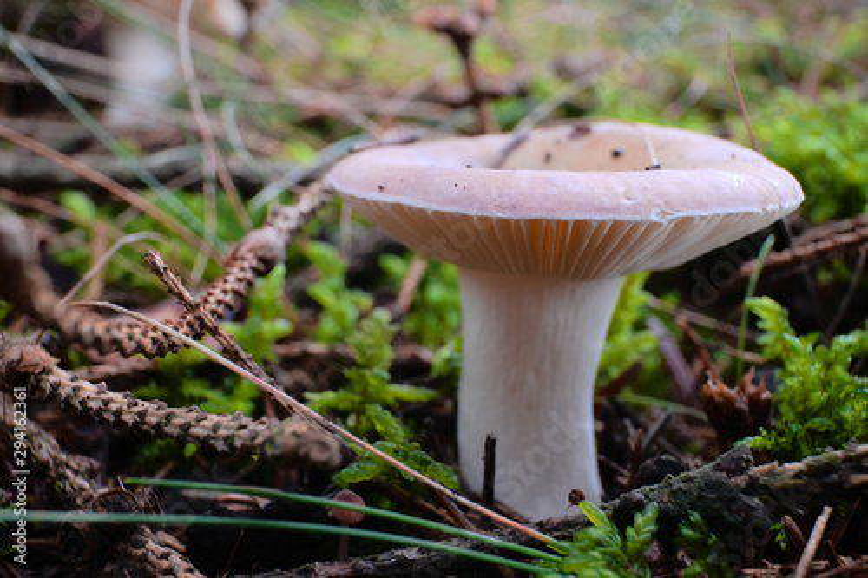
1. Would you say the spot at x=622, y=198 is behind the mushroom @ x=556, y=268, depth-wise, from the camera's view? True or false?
false
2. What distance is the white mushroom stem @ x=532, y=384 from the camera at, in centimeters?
~14.1cm
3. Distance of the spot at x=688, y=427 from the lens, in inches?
~6.4in
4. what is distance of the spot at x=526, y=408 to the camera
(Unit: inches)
~5.6in
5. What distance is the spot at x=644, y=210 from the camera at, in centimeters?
~10.5cm
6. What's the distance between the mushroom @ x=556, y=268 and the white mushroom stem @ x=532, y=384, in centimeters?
~2.4cm
